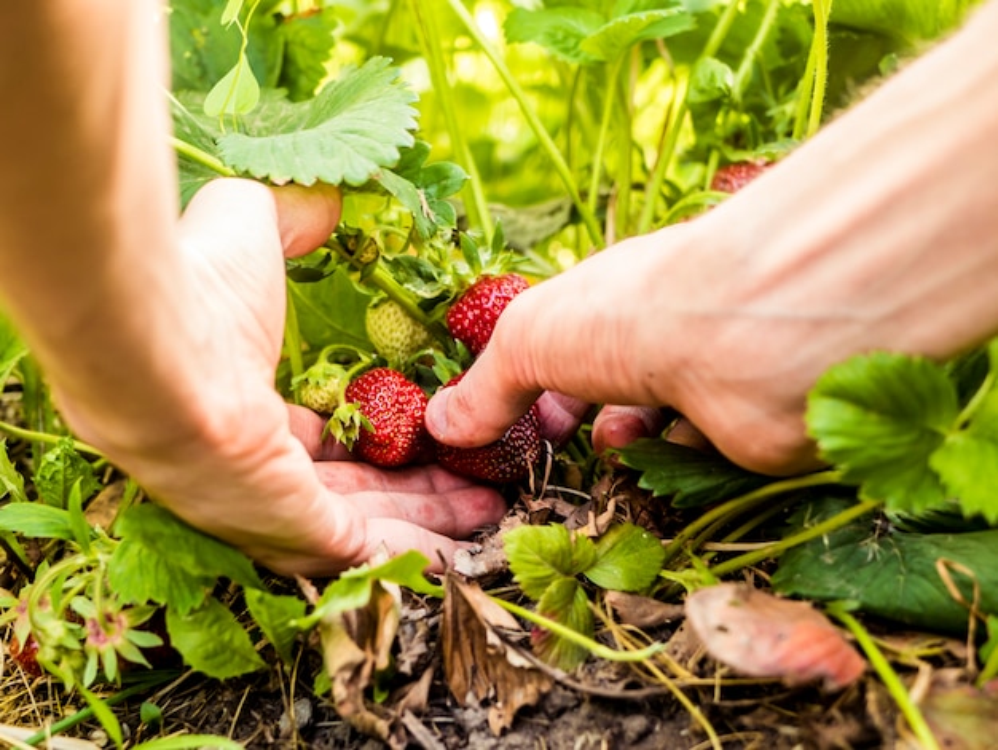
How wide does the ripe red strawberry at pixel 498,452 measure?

About 3.1cm across.

